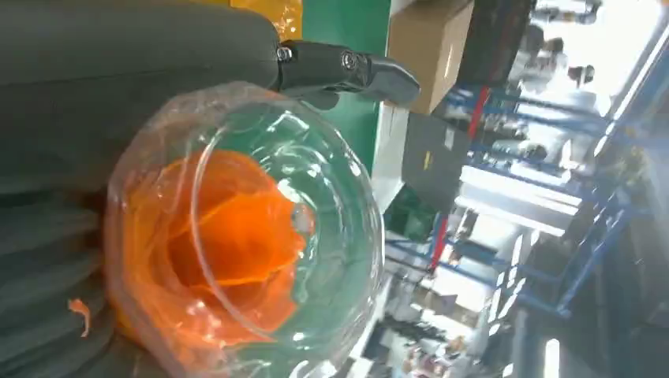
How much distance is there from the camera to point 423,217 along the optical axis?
2.456 metres

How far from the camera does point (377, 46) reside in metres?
0.695

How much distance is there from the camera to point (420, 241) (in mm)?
2466

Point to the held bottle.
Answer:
(245, 237)

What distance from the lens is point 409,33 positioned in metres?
0.701
